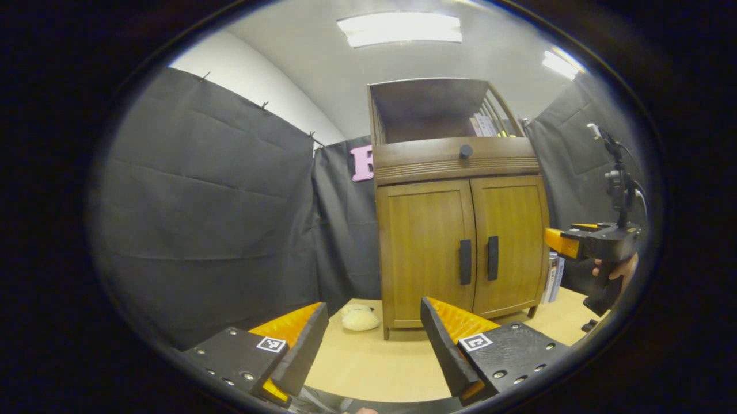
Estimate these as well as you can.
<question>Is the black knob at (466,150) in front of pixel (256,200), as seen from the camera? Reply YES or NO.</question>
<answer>YES</answer>
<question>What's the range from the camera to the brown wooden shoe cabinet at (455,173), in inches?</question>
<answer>approx. 19.5 inches</answer>
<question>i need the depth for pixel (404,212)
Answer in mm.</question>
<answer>approx. 515 millimetres</answer>
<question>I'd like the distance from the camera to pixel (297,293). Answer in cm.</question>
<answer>approx. 98.8 centimetres</answer>
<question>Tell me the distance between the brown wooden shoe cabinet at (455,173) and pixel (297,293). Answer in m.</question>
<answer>approx. 1.121 metres</answer>
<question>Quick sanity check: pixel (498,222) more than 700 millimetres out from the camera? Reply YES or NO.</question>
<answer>NO</answer>
